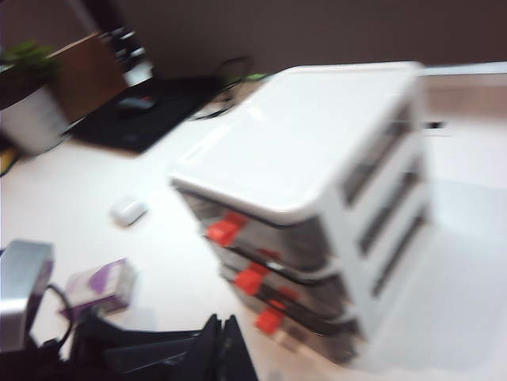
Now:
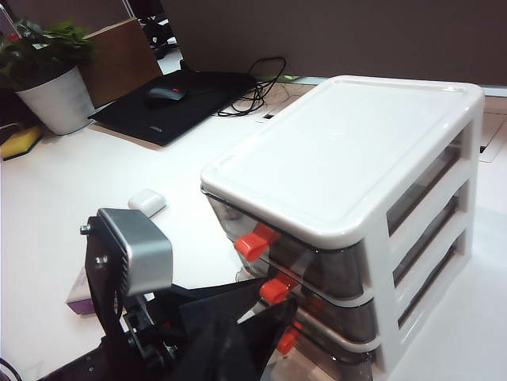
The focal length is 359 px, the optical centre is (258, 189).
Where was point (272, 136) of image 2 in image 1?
[235, 129]
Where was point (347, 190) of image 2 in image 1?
[303, 169]
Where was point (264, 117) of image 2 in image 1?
hidden
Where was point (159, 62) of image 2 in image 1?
[129, 73]
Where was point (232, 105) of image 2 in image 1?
[204, 107]
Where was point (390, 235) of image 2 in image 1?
[348, 207]
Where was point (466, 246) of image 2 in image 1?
[432, 216]
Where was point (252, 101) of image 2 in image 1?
[223, 102]
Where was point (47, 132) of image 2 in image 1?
[22, 152]
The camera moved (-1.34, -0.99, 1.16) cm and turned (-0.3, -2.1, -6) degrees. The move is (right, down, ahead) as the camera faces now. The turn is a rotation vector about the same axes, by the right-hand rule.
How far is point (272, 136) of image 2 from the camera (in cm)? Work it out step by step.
Same point in image 1: (235, 129)
Lens distortion: small
Corrected for the turn = (235, 129) rotated by (0.3, 2.1, 6) degrees = (255, 126)
Shift in x = 255 - 272 = -17 px
Pixels from centre = 255 - 258 = -3 px
Depth = (focal length * move right - pixels from centre * move ahead) / shift = (359 * (-1.34) - (-3) * 1.16) / (-17) = (-481.06 - (-3.48)) / (-17) = -477.58 / (-17) = 28.1 cm
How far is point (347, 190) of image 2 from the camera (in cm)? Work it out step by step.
Same point in image 1: (303, 169)
Lens distortion: small
Corrected for the turn = (303, 169) rotated by (0.3, 2.1, 6) degrees = (318, 173)
Shift in x = 318 - 347 = -29 px
Pixels from centre = 318 - 258 = 60 px
Depth = (focal length * move right - pixels from centre * move ahead) / shift = (359 * (-1.34) - 60 * 1.16) / (-29) = (-481.06 - 69.6) / (-29) = -550.66 / (-29) = 19.0 cm
